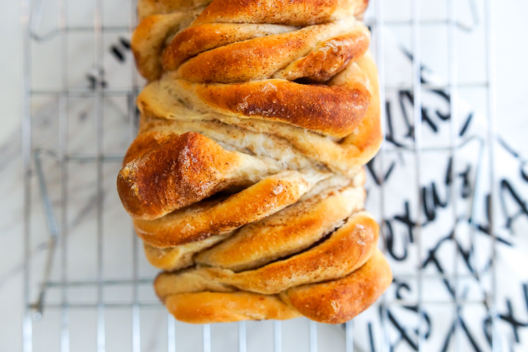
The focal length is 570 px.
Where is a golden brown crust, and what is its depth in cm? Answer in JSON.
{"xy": [297, 300], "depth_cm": 26.8}
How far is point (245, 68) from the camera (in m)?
0.26
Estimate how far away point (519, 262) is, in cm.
35.5
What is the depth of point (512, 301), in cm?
35.3
